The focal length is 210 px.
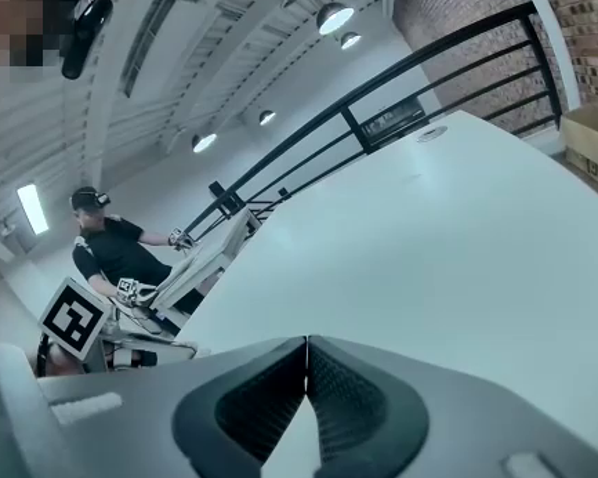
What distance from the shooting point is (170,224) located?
154.45 inches

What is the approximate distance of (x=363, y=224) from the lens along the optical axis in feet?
0.831

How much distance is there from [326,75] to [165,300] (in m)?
6.260

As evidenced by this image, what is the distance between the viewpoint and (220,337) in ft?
0.866

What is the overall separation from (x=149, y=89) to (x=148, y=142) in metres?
2.160

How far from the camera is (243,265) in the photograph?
44.4 centimetres

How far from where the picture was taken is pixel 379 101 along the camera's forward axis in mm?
4707

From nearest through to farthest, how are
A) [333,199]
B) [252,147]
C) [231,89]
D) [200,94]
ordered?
[333,199] < [200,94] < [231,89] < [252,147]

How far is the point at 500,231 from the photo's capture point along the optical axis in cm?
11.1

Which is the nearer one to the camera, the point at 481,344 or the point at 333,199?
the point at 481,344

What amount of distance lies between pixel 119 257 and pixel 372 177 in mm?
1498

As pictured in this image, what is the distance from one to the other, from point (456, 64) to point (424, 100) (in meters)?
2.712

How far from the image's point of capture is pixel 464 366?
0.249 ft

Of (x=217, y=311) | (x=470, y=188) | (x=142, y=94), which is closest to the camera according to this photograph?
(x=470, y=188)

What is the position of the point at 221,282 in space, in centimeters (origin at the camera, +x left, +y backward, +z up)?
(17.4, -45.1, -9.7)

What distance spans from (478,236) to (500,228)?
0.058ft

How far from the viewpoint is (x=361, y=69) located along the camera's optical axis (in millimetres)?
4422

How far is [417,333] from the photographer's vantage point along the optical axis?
0.356 feet

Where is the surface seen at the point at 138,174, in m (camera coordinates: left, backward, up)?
(3.254, -3.580, 1.277)

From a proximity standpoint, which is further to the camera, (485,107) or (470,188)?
(485,107)

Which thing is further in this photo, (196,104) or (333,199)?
(196,104)

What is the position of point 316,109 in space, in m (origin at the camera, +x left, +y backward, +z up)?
(-0.474, -5.326, 3.664)

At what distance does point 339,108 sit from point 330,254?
1.382 meters
